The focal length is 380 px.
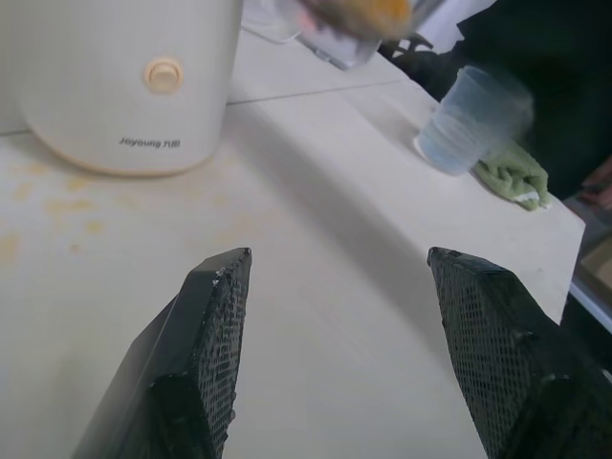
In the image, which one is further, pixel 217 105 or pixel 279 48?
pixel 279 48

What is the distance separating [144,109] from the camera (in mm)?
222

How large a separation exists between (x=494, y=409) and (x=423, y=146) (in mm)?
461

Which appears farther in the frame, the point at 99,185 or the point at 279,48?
the point at 279,48

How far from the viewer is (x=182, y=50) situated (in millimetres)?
208

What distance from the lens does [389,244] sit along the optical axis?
324mm

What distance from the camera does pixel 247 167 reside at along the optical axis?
310 mm

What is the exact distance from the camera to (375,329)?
0.247 m

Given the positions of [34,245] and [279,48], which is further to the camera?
[279,48]

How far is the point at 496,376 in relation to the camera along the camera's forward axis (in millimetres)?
69

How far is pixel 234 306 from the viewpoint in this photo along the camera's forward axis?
82 mm

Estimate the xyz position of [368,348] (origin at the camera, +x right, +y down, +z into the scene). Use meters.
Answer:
(0.039, 0.073, 0.233)

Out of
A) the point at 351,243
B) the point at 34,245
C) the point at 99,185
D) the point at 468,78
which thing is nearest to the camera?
the point at 34,245

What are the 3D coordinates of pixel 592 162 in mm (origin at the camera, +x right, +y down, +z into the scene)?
(538, -130, 700)

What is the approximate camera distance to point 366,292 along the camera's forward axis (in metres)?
0.270

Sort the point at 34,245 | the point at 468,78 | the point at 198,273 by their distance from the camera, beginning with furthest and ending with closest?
the point at 468,78 → the point at 34,245 → the point at 198,273

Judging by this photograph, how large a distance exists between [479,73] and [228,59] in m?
0.320

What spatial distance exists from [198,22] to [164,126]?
6.6 cm

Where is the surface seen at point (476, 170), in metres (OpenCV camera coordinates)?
(0.242, -0.086, 0.534)

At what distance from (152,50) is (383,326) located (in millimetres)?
217

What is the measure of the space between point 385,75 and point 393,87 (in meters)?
0.043

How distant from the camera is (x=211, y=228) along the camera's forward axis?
0.820 ft

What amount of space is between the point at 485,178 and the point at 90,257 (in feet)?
1.625
